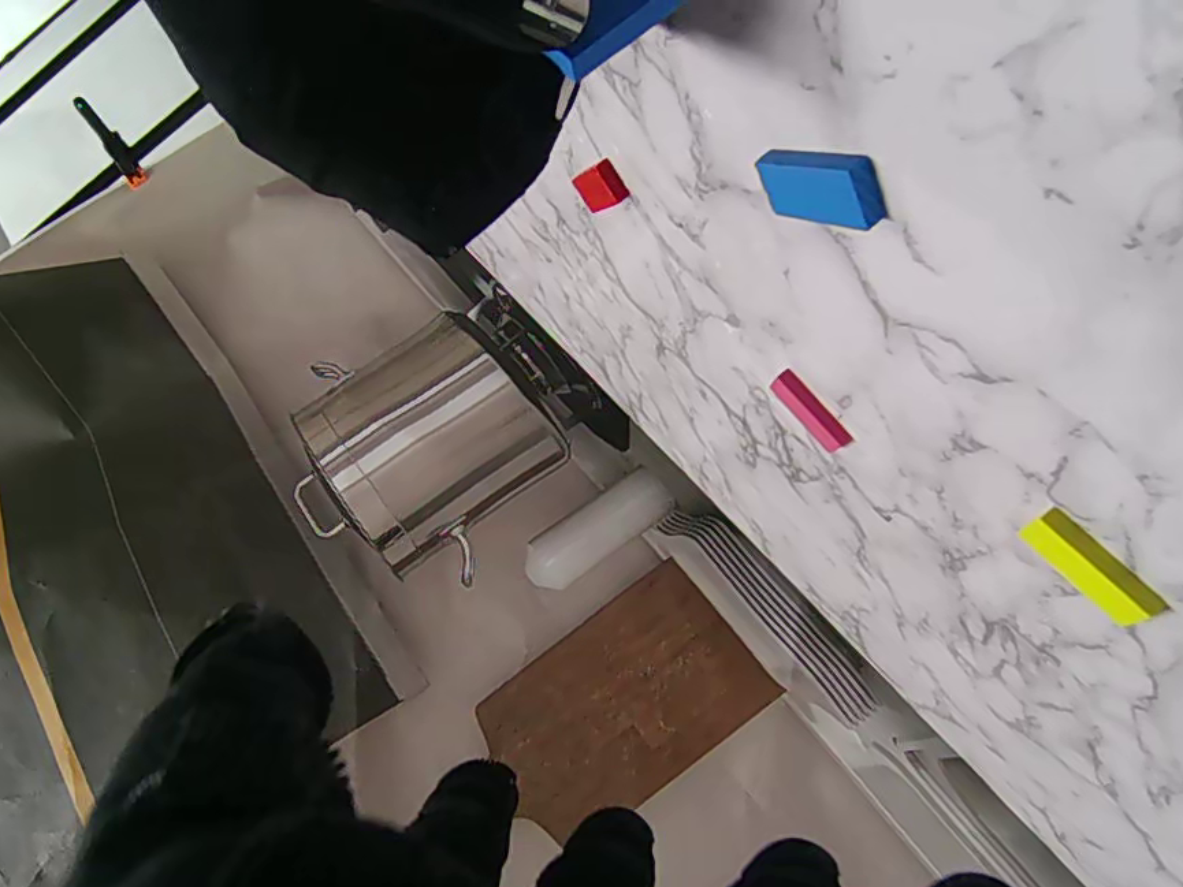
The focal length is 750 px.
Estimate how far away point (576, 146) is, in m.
0.369
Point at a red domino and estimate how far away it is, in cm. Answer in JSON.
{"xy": [808, 407], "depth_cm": 34.2}
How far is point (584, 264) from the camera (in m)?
0.501
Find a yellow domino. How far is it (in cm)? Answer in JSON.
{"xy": [1057, 537], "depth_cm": 24.2}
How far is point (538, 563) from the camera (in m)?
0.748
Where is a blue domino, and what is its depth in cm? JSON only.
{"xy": [821, 186], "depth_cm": 21.7}
